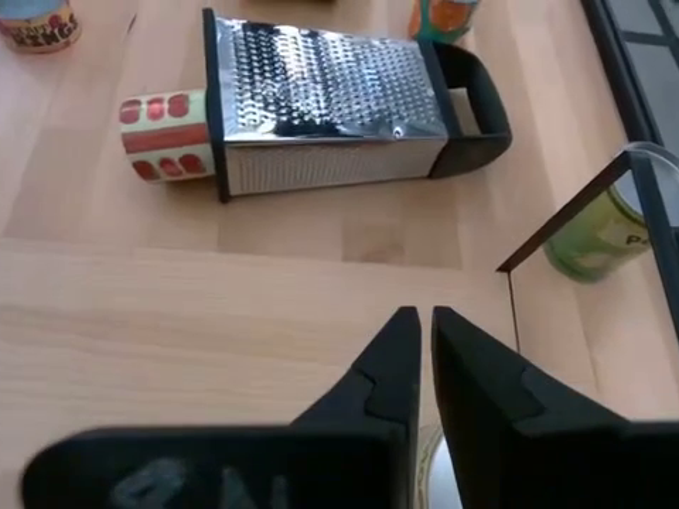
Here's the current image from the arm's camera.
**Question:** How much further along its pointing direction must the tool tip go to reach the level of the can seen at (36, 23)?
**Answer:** About 0.307 meters.

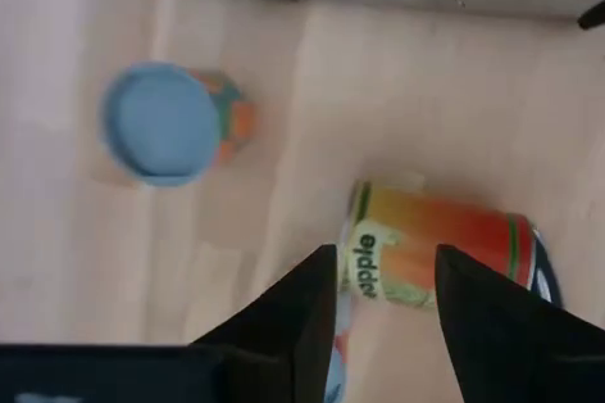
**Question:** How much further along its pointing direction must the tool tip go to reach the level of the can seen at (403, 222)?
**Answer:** About 0.096 meters.

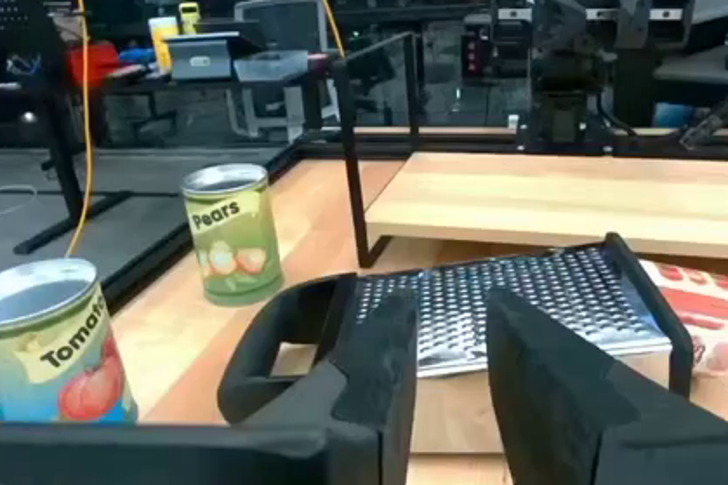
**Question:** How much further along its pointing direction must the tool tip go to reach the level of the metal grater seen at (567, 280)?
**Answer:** About 0.195 meters.

